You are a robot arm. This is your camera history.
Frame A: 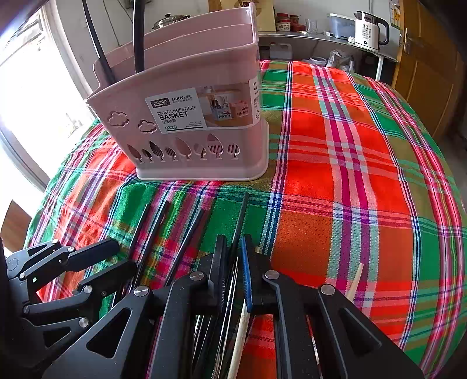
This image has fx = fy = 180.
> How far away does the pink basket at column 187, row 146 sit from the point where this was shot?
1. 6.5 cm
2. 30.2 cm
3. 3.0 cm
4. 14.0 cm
4.
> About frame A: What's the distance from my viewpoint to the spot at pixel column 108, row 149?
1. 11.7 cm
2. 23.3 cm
2.
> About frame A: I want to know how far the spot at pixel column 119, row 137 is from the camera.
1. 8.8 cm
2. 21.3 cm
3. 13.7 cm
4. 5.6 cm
3.
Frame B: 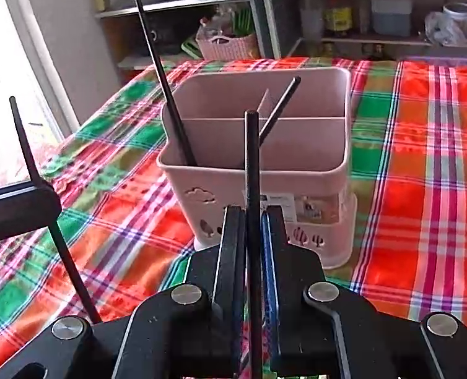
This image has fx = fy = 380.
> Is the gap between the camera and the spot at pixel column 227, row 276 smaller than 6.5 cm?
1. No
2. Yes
1.
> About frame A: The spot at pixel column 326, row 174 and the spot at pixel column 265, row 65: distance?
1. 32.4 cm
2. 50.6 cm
1.
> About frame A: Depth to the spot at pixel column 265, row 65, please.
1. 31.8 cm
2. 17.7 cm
1.
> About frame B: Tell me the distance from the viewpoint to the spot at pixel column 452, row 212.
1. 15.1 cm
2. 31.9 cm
2.
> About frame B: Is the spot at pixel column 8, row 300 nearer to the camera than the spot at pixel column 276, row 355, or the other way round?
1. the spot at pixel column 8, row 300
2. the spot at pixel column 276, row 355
2.
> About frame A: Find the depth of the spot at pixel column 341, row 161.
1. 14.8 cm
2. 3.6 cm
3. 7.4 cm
1.
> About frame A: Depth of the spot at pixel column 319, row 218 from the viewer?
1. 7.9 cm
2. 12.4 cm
2.
